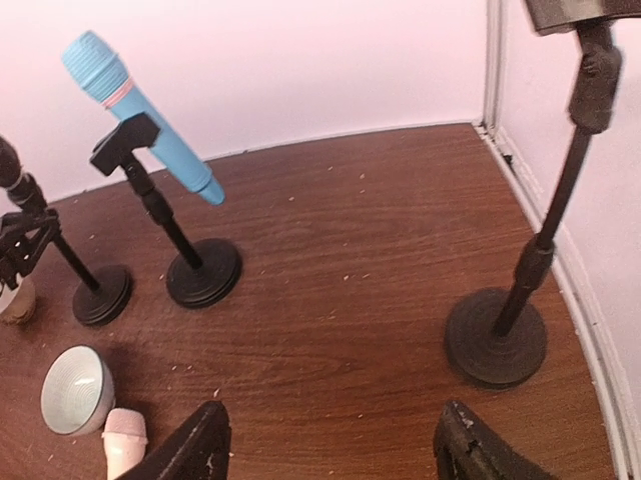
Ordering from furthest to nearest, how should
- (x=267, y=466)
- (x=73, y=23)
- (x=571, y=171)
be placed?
(x=73, y=23) → (x=267, y=466) → (x=571, y=171)

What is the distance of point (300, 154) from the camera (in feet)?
1.923

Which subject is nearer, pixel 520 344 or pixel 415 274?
pixel 520 344

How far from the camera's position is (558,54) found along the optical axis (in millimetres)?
324

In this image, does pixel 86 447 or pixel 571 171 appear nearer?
pixel 571 171

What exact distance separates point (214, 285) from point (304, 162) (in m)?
0.271

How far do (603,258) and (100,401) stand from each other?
0.580 m

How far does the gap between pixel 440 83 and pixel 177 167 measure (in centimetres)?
47.9

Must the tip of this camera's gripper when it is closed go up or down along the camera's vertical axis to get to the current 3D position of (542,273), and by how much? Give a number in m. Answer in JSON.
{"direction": "up", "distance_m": 0.030}

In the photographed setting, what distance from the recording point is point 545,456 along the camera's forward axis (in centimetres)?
21.5

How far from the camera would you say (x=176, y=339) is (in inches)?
14.70

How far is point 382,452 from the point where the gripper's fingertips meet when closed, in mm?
218

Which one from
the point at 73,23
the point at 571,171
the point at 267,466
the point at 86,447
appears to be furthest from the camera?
the point at 73,23

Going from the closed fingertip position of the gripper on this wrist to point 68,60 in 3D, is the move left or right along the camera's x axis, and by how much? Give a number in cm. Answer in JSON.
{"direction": "left", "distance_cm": 21.4}

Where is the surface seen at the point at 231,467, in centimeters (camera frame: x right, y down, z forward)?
(-8.9, 21.9, 26.4)

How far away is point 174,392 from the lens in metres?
0.325

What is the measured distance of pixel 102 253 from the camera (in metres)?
0.513

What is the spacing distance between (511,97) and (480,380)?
47.4 cm

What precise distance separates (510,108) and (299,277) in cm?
46.5

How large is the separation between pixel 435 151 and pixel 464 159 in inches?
2.02

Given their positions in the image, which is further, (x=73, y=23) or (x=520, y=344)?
(x=73, y=23)

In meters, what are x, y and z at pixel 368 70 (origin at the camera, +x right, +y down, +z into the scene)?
(0.075, -0.294, 0.543)

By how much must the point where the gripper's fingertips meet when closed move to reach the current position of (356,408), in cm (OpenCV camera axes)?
(2.7, 10.5, 19.7)

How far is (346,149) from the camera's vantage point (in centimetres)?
57.2

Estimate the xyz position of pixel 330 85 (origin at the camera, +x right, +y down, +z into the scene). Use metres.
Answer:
(0.008, -0.272, 0.566)

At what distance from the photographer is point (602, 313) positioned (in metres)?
0.309

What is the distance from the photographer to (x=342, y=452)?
26.2cm
